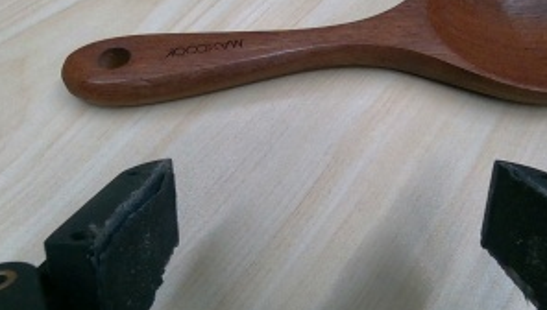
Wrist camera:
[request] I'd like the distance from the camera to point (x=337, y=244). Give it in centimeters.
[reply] Around 11.8 centimeters.
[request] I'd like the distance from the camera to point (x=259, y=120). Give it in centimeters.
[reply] Around 13.7 centimeters.
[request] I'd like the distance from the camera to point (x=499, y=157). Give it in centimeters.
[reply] Around 13.3 centimeters.
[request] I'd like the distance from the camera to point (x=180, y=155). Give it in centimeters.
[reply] Around 13.0 centimeters.
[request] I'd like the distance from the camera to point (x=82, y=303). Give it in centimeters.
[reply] Around 6.4 centimeters.
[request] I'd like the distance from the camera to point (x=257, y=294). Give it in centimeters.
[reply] Around 11.2 centimeters.
